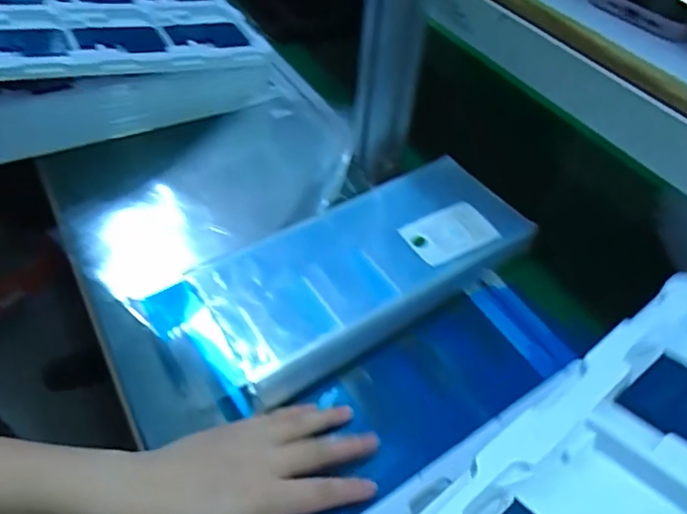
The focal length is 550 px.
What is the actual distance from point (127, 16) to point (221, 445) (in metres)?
0.540

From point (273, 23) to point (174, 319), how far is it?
1.853 ft

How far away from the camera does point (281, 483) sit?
35.5 centimetres

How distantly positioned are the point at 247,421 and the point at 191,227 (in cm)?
22.2

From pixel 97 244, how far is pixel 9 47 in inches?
9.13

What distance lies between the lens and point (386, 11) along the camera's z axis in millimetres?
465

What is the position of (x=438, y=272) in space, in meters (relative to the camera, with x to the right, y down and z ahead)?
(0.081, 0.013, 0.465)

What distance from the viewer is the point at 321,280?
1.530ft

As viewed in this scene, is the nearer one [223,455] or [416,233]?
[223,455]

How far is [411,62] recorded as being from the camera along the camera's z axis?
1.649ft

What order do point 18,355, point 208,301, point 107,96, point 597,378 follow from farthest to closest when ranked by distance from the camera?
1. point 18,355
2. point 107,96
3. point 208,301
4. point 597,378

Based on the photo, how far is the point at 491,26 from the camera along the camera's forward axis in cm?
42.0

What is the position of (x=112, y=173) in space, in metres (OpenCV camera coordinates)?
(-0.258, -0.094, 0.610)

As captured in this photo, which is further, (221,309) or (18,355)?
(18,355)

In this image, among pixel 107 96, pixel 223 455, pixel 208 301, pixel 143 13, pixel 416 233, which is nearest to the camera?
pixel 223 455

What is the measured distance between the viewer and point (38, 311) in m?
1.215

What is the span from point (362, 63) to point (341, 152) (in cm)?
11.5

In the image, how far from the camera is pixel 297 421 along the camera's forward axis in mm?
392

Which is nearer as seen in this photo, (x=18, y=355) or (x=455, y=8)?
(x=455, y=8)

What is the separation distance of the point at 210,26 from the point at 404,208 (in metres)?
0.370

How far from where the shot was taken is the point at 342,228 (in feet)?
1.600

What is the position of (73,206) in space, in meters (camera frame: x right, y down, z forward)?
(-0.273, -0.051, 0.554)

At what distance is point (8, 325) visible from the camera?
1.188 m
